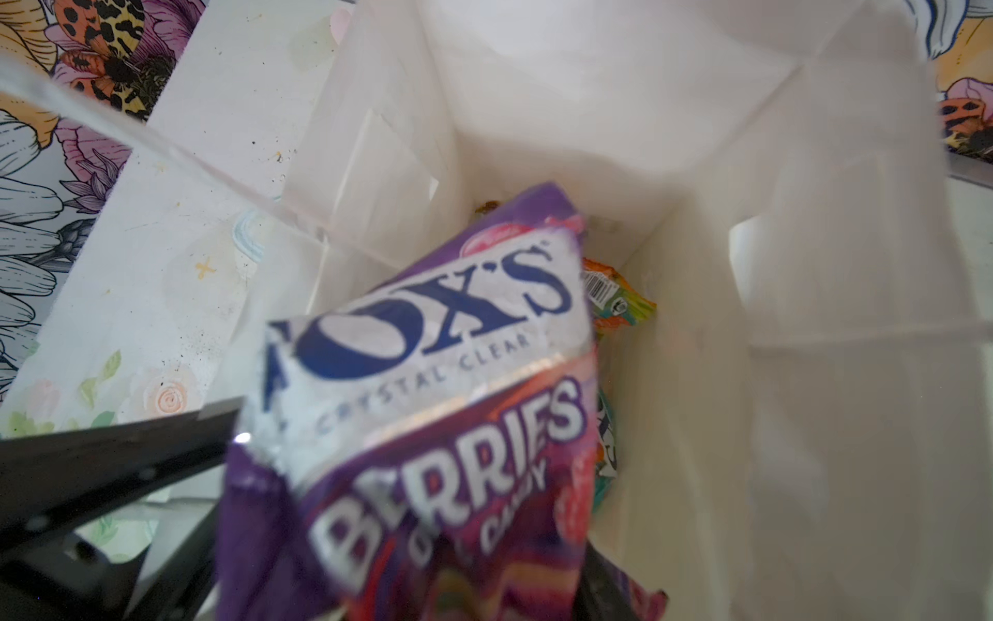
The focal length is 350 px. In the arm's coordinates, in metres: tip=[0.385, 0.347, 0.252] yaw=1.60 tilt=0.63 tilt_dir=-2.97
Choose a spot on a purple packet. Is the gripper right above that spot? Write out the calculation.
Purple packet: at (408, 499)
Going straight down, the gripper lands at: (507, 428)
Gap right in the image ≈ -0.007 m
Gap up in the image ≈ 0.019 m, ignoring height (the point only appears below the landing spot because of the viewpoint)
Image right, in the arm's axes = (cos(yaw), sin(yaw)) = (cos(1.60), sin(1.60)) = (-0.029, 1.000)
Image up, in the arm's axes = (-sin(yaw), cos(yaw)) = (-1.000, -0.029)
Move = gap right × image right + gap up × image up = -0.007 × (-0.029, 1.000) + 0.019 × (-1.000, -0.029) = (-0.019, -0.008) m
Goal = tip + move = (0.385, 0.347) + (-0.019, -0.008) = (0.366, 0.339) m
Length of the move = √((-0.019)² + (-0.008)²) = 0.021 m
Lined up (within 0.02 m)? 0.021 ≥ 0.02, so no
